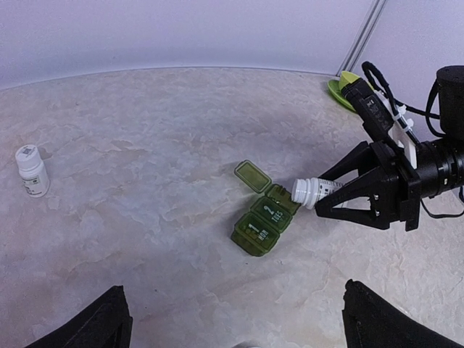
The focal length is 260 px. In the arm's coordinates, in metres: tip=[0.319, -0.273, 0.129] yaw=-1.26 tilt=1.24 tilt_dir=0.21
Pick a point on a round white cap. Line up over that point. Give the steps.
Round white cap: at (27, 159)
Where the gripper would land: (194, 337)
Gap right in the picture ≈ -0.181 m
Gap up in the picture ≈ 0.115 m
Picture right, in the arm's axes = (cos(yaw), sin(yaw)) = (cos(-1.26), sin(-1.26)) = (0.306, -0.952)
Picture up, in the arm's axes = (-sin(yaw), cos(yaw)) = (0.952, 0.306)
Move = gap right × picture right + gap up × picture up = -0.181 × (0.306, -0.952) + 0.115 × (0.952, 0.306) = (0.054, 0.208) m
New position = tip + move = (0.319, -0.273) + (0.054, 0.208) = (0.373, -0.065) m
Length of the move = √(0.054² + 0.208²) = 0.215 m
Lined up before the move (within 0.02 m)? 0.215 ≥ 0.02, so no
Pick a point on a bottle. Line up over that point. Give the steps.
Bottle: at (32, 172)
Where the gripper would land: (194, 337)
Gap right in the picture ≈ -0.177 m
Gap up in the picture ≈ 0.112 m
Picture right, in the arm's axes = (cos(yaw), sin(yaw)) = (cos(-1.26), sin(-1.26)) = (0.306, -0.952)
Picture up, in the arm's axes = (-sin(yaw), cos(yaw)) = (0.952, 0.306)
Move = gap right × picture right + gap up × picture up = -0.177 × (0.306, -0.952) + 0.112 × (0.952, 0.306) = (0.052, 0.203) m
New position = tip + move = (0.319, -0.273) + (0.052, 0.203) = (0.371, -0.070) m
Length of the move = √(0.052² + 0.203²) = 0.210 m
Lined up before the move (within 0.02 m)? 0.210 ≥ 0.02, so no
